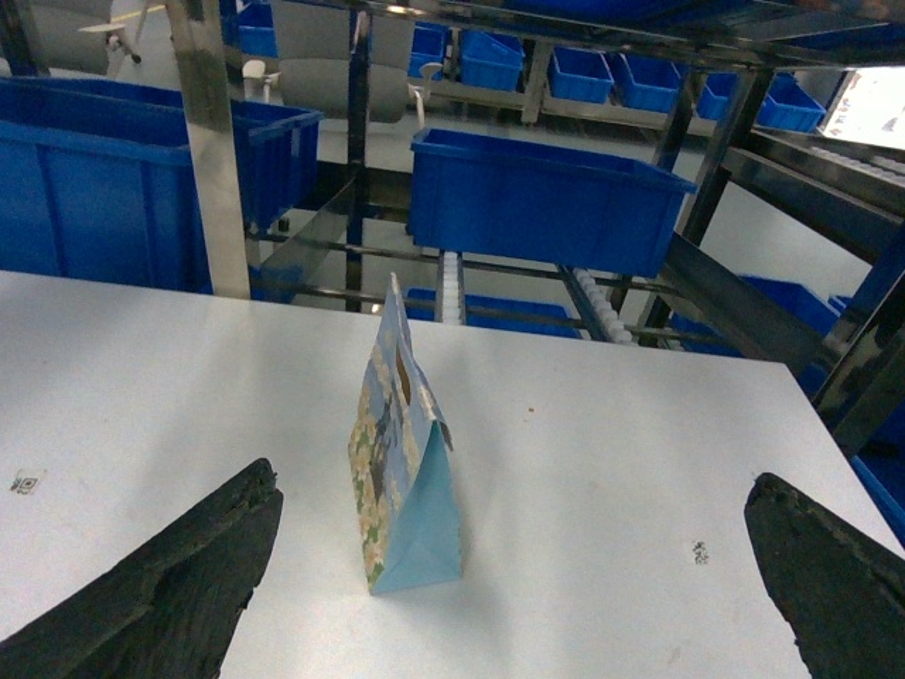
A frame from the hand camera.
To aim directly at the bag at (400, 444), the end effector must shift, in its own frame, down.
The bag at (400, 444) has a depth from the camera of 0.31 m.
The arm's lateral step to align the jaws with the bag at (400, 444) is 0.04 m left.
